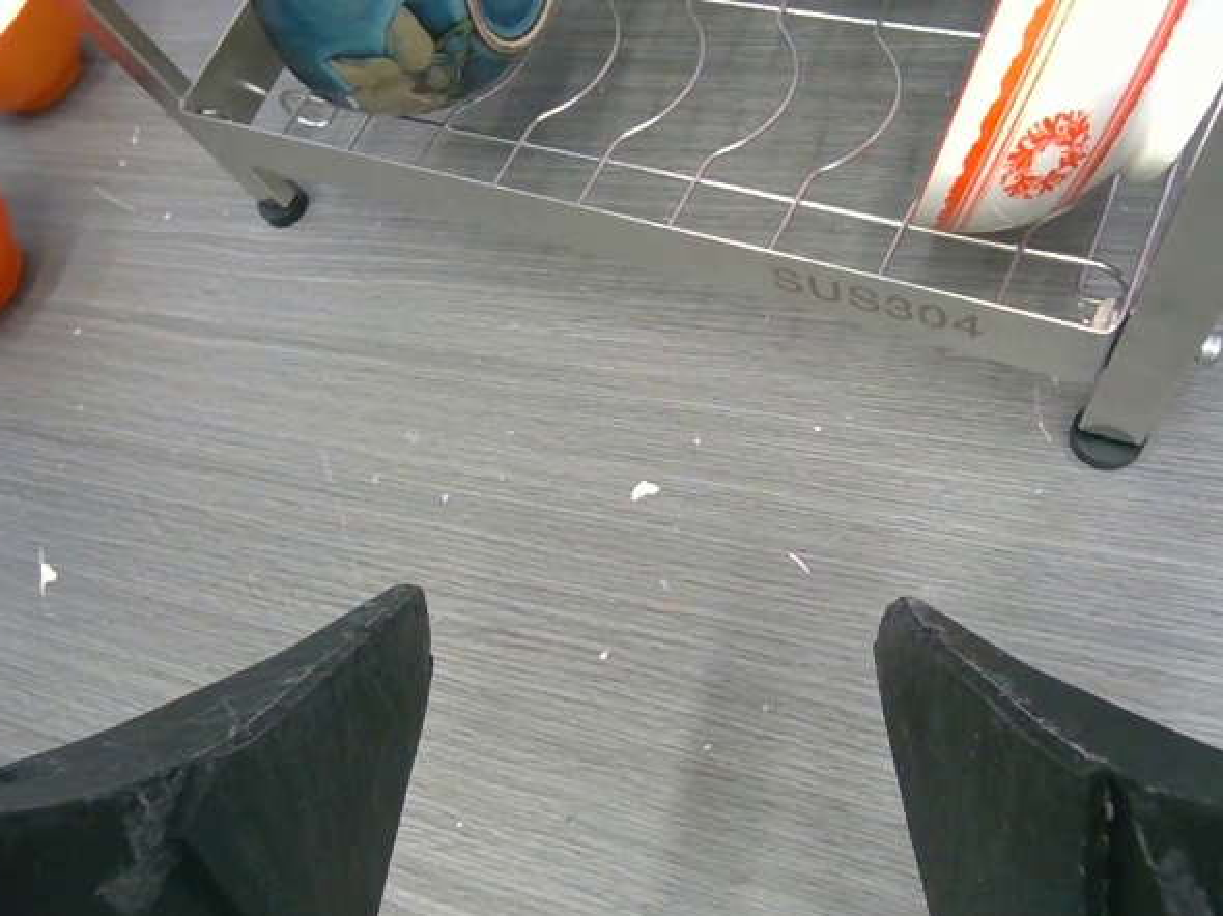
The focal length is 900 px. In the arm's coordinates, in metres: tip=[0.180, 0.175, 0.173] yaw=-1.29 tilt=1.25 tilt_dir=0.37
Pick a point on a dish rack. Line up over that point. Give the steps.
Dish rack: pixel (701, 139)
Spot straight below the gripper: (793, 731)
Error right in the picture ≈ -0.025 m
Error up in the picture ≈ 0.246 m
Picture right, in the arm's axes = (cos(yaw), sin(yaw)) = (cos(-1.29), sin(-1.29)) = (0.277, -0.961)
Picture up, in the arm's axes = (-sin(yaw), cos(yaw)) = (0.961, 0.277)
Move = error right * picture right + error up * picture up = -0.025 * (0.277, -0.961) + 0.246 * (0.961, 0.277) = (0.229, 0.092) m
Goal = tip + move = (0.180, 0.175) + (0.229, 0.092) = (0.409, 0.267) m
Distance to move = sqrt(0.229^2 + 0.092^2) = 0.247 m
Lined up before the move (within 0.02 m)? 0.247 >= 0.02, so no
